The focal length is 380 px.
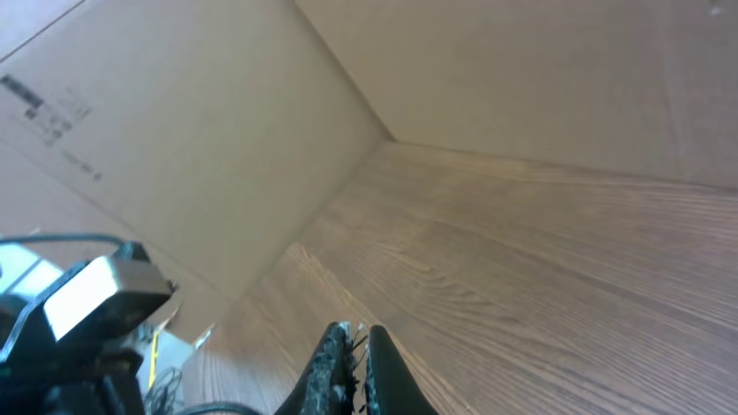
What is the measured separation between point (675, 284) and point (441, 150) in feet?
1.752

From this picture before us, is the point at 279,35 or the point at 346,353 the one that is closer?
the point at 346,353

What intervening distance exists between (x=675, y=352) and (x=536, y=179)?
1.045 feet

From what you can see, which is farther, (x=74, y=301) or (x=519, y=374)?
(x=519, y=374)

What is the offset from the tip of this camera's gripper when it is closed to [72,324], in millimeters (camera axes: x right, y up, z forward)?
(-146, -24, 90)

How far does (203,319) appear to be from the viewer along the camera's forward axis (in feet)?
3.126

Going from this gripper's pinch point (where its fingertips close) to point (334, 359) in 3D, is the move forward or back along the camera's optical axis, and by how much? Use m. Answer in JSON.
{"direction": "back", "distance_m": 0.022}

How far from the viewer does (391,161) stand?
97.0cm

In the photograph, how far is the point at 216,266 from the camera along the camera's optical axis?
0.947 meters

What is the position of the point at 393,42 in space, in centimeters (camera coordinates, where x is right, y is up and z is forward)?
(5.1, 30.1, 68.7)

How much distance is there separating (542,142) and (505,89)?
0.108m

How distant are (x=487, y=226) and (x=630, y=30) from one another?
0.330m

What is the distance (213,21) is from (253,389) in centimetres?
77.7

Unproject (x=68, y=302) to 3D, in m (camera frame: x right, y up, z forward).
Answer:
(-0.152, -0.049, 0.189)

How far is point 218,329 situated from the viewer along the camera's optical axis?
959 millimetres

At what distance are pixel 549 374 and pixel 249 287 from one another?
0.777 metres

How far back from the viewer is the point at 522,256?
536mm

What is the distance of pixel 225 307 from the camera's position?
97.4 centimetres

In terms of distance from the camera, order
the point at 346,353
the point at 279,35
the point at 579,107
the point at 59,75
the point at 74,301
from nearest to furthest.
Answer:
the point at 346,353 → the point at 74,301 → the point at 579,107 → the point at 59,75 → the point at 279,35

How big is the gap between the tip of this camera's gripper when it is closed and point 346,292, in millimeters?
653

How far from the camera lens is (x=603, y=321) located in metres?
0.415

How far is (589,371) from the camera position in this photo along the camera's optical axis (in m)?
0.391

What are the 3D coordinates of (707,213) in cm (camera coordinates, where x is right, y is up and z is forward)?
(38.9, -0.9, 42.2)

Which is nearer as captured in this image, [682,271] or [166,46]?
[682,271]

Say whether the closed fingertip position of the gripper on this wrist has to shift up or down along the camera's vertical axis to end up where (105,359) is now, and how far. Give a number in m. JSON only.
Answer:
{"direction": "down", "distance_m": 0.058}

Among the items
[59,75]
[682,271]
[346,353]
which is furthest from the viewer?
[59,75]

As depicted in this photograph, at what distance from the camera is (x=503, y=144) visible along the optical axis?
0.682 metres
